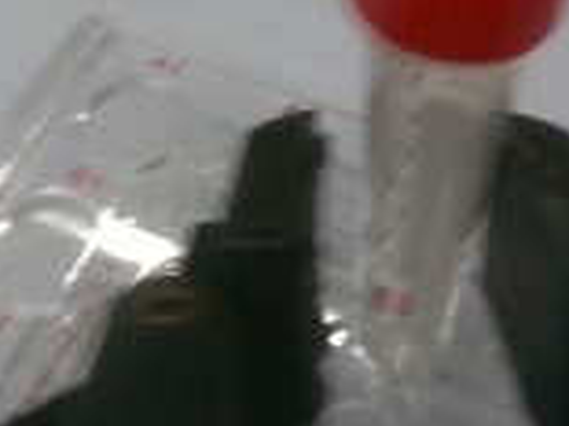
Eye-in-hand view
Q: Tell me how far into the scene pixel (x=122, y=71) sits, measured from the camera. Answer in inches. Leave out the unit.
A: 8.8
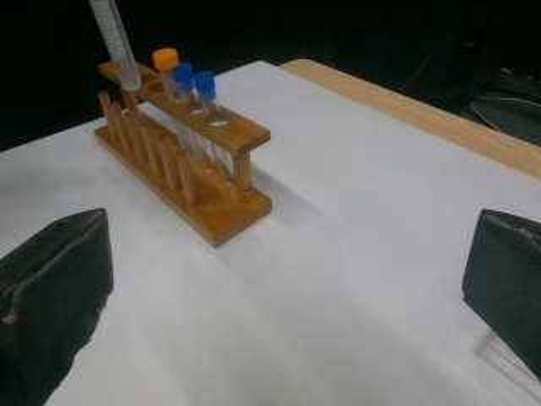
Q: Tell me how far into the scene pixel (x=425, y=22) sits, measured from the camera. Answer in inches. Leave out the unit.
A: 52.6
